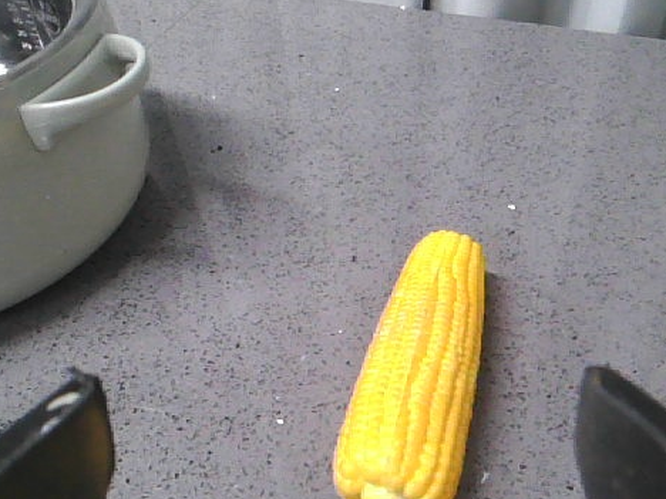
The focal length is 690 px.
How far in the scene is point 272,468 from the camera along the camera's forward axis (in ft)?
1.034

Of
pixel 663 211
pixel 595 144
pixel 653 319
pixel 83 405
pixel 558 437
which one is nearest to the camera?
pixel 83 405

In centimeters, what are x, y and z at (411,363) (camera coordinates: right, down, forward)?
(3.3, 4.8, 29.5)

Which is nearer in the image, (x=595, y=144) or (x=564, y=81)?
(x=595, y=144)

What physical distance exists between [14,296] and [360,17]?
39.4 cm

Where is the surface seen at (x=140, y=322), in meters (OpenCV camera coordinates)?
(-0.104, 0.039, 0.379)

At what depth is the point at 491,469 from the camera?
0.311 metres

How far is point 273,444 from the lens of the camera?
32.4cm

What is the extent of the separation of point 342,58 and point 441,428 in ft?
1.218

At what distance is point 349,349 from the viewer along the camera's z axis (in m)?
0.360

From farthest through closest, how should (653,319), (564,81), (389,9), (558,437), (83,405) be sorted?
1. (389,9)
2. (564,81)
3. (653,319)
4. (558,437)
5. (83,405)

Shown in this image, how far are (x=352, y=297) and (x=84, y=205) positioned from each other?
150 mm

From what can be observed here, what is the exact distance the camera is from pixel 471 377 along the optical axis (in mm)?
307

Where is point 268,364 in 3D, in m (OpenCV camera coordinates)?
(-0.033, 0.058, 0.356)

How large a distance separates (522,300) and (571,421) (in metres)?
0.075

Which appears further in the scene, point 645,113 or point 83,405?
point 645,113

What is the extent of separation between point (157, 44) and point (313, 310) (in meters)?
0.335

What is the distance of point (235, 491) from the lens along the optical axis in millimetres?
309

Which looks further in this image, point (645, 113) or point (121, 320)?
point (645, 113)

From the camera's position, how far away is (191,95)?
540mm

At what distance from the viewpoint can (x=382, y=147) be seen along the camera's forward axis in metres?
0.483

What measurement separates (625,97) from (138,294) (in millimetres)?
373

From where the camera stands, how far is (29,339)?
0.373m
